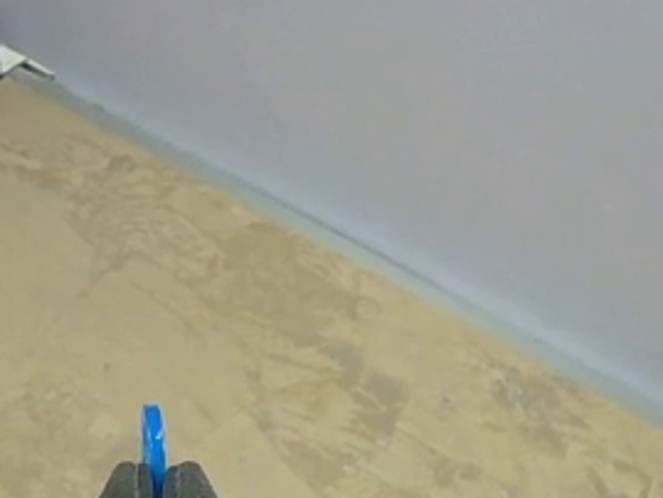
**Question:** For this image, determine the depth of the surface at (x=622, y=420). Give it in cm. Leave out the unit.
**Answer:** 63.4

**Question:** Estimate how far the surface at (x=622, y=420) lies from the surface at (x=395, y=279) in the physical scene. Give it in cm. Leave out the unit.
**Answer:** 17.4

**Question:** Based on this photo, what's the distance between the surface at (x=272, y=173) and the surface at (x=543, y=464) (cm)? Leave out the unit.
**Answer:** 29.9

**Question:** distance from camera to the surface at (x=395, y=279) (cm)? Leave out the unit.
**Answer:** 69.9

**Question:** From the viewpoint of this shot, is the surface at (x=439, y=272) under 40 cm away? Write 1 for yes and 0 for no.
**Answer:** 0

**Question:** Measure how far the surface at (x=129, y=284) and the surface at (x=405, y=329) are from each other. Give it in cm. Leave out the unit.
**Answer:** 18.9

**Question:** Does the camera see the surface at (x=543, y=464) at a greater distance than the surface at (x=272, y=173)? Write 1 for yes and 0 for no.
**Answer:** 0

